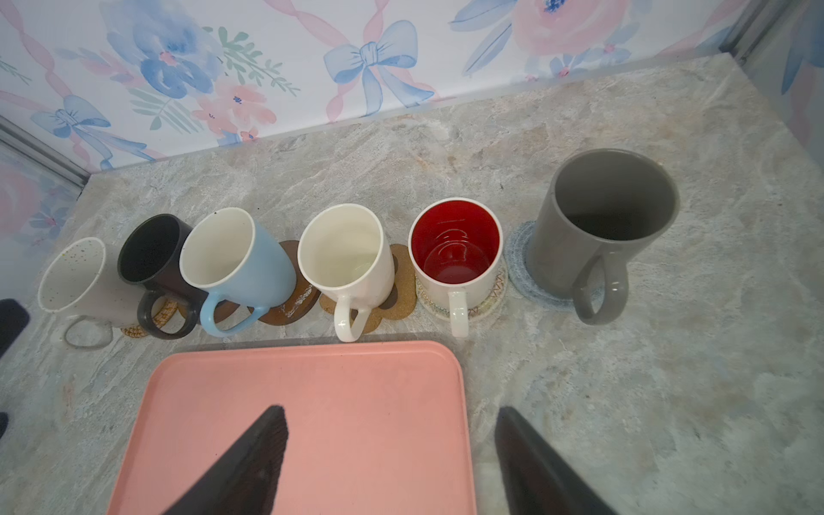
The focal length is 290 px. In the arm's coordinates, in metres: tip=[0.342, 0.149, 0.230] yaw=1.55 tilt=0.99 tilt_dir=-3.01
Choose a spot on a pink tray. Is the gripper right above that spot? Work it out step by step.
Pink tray: at (373, 403)
Where the gripper would land: (444, 427)
Offset right in the image ≈ -0.072 m
Offset up in the image ≈ 0.020 m
Image right, in the arm's axes = (cos(yaw), sin(yaw)) = (cos(1.55), sin(1.55)) = (0.021, 1.000)
Image up, in the arm's axes = (-sin(yaw), cos(yaw)) = (-1.000, 0.021)
Move = offset right × image right + offset up × image up = -0.072 × (0.021, 1.000) + 0.020 × (-1.000, 0.021) = (-0.022, -0.072) m
Target = tip + move = (0.342, 0.149) + (-0.022, -0.072) = (0.320, 0.077) m
Length of the move = √((-0.022)² + (-0.072)²) = 0.075 m
Lined up (within 0.02 m)? 0.075 ≥ 0.02, so no
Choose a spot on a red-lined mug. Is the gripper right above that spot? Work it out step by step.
Red-lined mug: at (456, 234)
Where the gripper would land: (444, 427)
Offset right in the image ≈ 0.029 m
Offset up in the image ≈ 0.171 m
Image right, in the arm's axes = (cos(yaw), sin(yaw)) = (cos(1.55), sin(1.55)) = (0.021, 1.000)
Image up, in the arm's axes = (-sin(yaw), cos(yaw)) = (-1.000, 0.021)
Move = offset right × image right + offset up × image up = 0.029 × (0.021, 1.000) + 0.171 × (-1.000, 0.021) = (-0.170, 0.033) m
Target = tip + move = (0.342, 0.149) + (-0.170, 0.033) = (0.172, 0.182) m
Length of the move = √((-0.170)² + 0.033²) = 0.173 m
Lined up (within 0.02 m)? 0.173 ≥ 0.02, so no
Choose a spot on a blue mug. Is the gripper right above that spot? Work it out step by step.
Blue mug: at (224, 240)
Where the gripper would land: (444, 427)
Offset right in the image ≈ -0.228 m
Offset up in the image ≈ 0.173 m
Image right, in the arm's axes = (cos(yaw), sin(yaw)) = (cos(1.55), sin(1.55)) = (0.021, 1.000)
Image up, in the arm's axes = (-sin(yaw), cos(yaw)) = (-1.000, 0.021)
Move = offset right × image right + offset up × image up = -0.228 × (0.021, 1.000) + 0.173 × (-1.000, 0.021) = (-0.178, -0.224) m
Target = tip + move = (0.342, 0.149) + (-0.178, -0.224) = (0.164, -0.075) m
Length of the move = √((-0.178)² + (-0.224)²) = 0.286 m
Lined up (within 0.02 m)? 0.286 ≥ 0.02, so no
